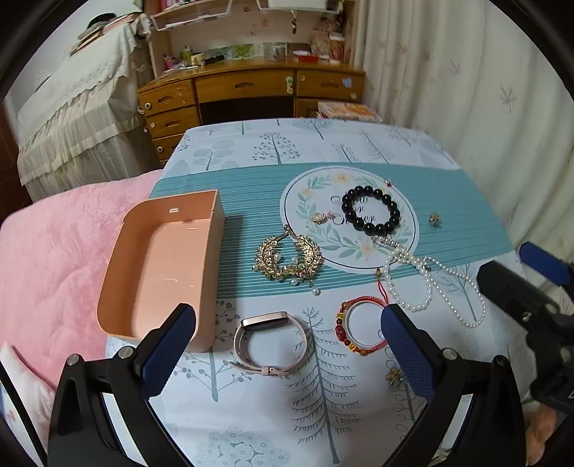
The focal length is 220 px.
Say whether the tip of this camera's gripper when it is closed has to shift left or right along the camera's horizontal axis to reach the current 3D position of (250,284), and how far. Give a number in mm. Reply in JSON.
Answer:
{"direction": "left", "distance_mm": 38}

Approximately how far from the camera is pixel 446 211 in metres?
0.306

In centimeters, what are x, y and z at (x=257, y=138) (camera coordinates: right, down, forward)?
(-6.0, -21.8, 42.0)

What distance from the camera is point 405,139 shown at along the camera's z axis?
455mm

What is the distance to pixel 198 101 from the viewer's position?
89.9 cm

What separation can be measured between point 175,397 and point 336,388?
0.516ft

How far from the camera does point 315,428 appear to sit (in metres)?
0.147

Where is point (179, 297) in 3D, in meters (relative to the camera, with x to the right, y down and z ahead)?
(-0.118, 0.059, 0.221)

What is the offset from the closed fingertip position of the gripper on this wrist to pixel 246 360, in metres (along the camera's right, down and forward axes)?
(-0.037, 0.076, 0.056)

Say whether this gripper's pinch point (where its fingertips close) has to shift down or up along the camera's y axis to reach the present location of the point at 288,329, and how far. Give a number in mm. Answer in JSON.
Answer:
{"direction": "down", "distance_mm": 50}

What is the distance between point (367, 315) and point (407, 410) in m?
0.116

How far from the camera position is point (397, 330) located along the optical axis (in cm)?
8.8

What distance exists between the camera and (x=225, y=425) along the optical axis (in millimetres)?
147

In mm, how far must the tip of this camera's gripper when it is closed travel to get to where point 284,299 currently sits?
97

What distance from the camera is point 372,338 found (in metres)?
0.198

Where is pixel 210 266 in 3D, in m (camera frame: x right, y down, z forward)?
(-0.076, 0.022, 0.212)

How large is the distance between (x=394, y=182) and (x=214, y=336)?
1.179ft

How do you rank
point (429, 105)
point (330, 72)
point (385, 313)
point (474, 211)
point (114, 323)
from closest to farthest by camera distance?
1. point (385, 313)
2. point (114, 323)
3. point (474, 211)
4. point (429, 105)
5. point (330, 72)

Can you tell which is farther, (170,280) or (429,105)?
(429,105)

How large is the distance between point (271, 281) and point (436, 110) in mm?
701

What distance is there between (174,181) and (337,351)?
1.182ft

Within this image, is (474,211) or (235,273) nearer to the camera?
(235,273)

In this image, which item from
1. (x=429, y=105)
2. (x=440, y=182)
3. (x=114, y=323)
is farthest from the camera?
(x=429, y=105)

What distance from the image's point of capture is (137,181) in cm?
55.8

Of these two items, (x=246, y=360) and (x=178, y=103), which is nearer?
(x=246, y=360)

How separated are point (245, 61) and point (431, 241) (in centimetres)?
127.8

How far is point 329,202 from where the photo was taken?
309 mm
